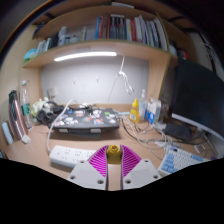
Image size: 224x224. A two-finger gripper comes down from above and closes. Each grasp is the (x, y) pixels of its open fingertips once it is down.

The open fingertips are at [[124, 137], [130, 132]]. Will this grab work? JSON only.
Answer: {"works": true}

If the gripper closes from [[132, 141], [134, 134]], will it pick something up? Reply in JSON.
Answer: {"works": true}

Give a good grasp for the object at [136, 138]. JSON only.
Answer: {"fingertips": [[122, 135], [131, 133]]}

